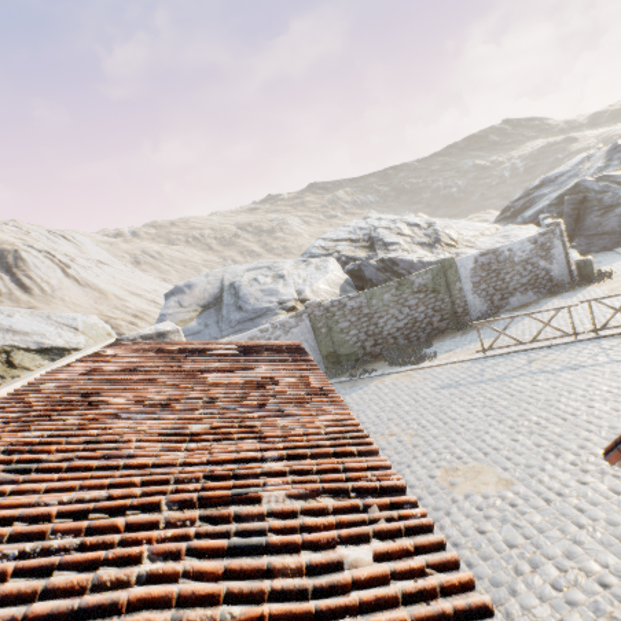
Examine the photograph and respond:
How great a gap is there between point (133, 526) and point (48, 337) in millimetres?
15321

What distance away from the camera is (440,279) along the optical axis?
1910cm

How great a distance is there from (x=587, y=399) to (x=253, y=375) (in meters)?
7.84

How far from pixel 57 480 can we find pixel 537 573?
596 cm

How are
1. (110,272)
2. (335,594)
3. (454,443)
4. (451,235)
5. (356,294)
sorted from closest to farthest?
(335,594) → (454,443) → (356,294) → (451,235) → (110,272)

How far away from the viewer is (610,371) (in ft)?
34.5

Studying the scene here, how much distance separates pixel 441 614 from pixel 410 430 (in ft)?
31.2

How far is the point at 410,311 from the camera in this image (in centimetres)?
1905

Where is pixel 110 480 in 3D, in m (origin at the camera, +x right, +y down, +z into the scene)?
(-1.48, 1.28, 3.53)

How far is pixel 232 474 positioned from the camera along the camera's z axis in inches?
143

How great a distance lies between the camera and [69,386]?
253 inches

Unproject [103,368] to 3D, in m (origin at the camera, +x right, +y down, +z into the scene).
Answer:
(-3.30, 0.94, 7.57)

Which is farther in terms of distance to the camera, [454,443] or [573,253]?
[573,253]

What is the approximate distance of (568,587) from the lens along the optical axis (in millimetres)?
5419

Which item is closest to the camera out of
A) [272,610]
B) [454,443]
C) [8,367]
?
[272,610]

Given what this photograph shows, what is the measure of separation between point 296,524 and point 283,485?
46 cm

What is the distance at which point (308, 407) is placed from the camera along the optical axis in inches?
219

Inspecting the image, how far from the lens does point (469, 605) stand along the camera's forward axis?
2149mm

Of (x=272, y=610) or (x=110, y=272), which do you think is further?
(x=110, y=272)

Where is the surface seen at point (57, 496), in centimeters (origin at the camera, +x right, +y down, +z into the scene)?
(-176, 131, 333)

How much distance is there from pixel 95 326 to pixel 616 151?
3688 centimetres

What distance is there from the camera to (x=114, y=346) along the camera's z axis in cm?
972

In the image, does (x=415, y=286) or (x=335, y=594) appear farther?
(x=415, y=286)
